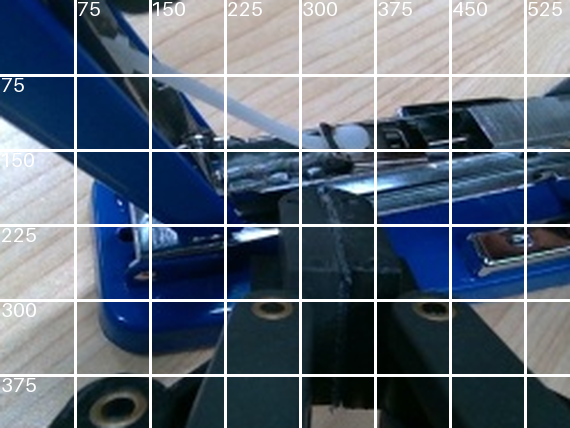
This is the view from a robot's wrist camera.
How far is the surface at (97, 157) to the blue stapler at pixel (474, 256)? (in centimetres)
around 8.8 centimeters
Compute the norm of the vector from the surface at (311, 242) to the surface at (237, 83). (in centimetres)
around 10.7 centimeters
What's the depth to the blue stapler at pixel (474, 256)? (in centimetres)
around 11.9 centimeters
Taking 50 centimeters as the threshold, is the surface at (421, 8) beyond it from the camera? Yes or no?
no
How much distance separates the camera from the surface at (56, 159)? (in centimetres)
around 13.6 centimeters
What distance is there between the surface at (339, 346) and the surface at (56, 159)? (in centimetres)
around 10.5 centimeters
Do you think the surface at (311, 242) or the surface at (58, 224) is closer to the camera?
the surface at (311, 242)
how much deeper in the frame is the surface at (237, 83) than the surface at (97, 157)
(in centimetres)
around 9.2 centimeters
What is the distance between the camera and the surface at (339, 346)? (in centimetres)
around 6.4 centimeters
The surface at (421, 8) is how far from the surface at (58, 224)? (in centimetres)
around 16.5 centimeters
